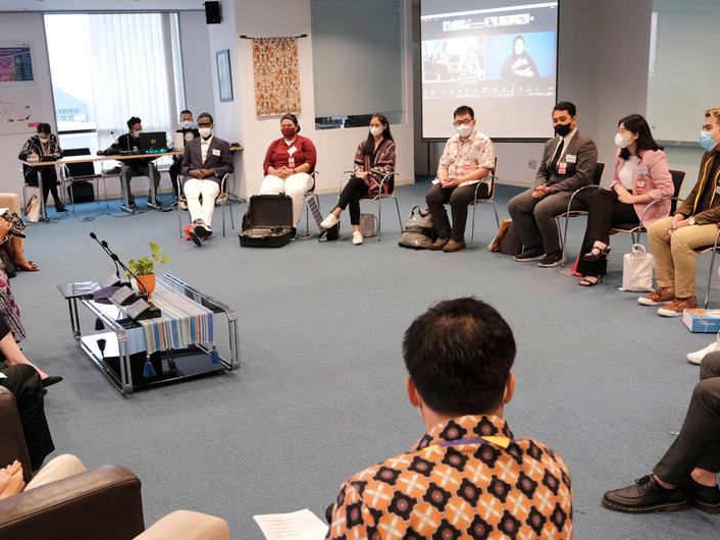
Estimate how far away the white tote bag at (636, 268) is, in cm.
532.0
